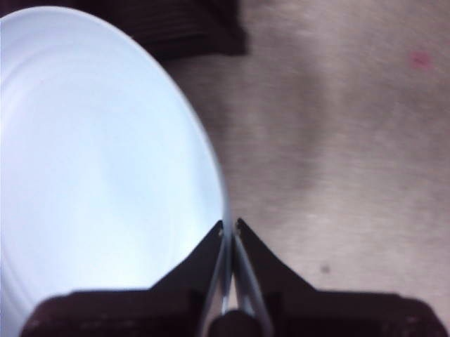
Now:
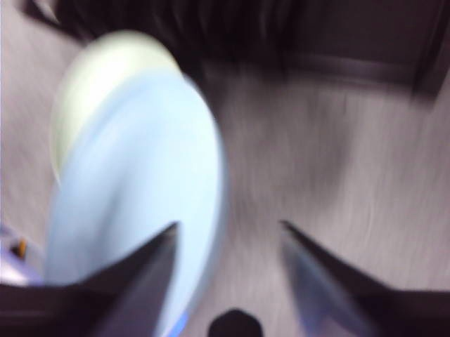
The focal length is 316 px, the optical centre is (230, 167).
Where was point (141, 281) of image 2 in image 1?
on the gripper
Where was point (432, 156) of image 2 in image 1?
[274, 105]
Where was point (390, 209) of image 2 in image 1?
[252, 175]
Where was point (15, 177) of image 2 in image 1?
out of view
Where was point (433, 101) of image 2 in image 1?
[257, 47]
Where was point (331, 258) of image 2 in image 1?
on the gripper
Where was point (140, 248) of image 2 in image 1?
on the gripper
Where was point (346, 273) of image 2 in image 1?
on the gripper
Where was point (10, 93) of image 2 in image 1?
out of view
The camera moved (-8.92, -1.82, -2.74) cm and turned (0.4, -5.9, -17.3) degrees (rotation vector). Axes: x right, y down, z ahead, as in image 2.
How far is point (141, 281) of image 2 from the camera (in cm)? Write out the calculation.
Same point in image 1: it moves with the camera, so can't triangulate
Estimated depth ~ 8.5 cm
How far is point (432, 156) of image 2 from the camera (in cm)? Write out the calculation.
Same point in image 1: (274, 105)
Lens distortion: small
With the camera's turn undone = (274, 105) rotated by (-0.4, 5.9, 17.3) degrees = (324, 127)
Shift in x = 324 - 432 = -108 px
Pixels from centre = 324 - 230 = 94 px
Depth = (focal length * move right - pixels from centre * move ahead) / shift = (316 * (-8.92) - 94 * (-2.74)) / (-108) = (-2818.72 - (-257.56)) / (-108) = -2561.16 / (-108) = 23.7 cm
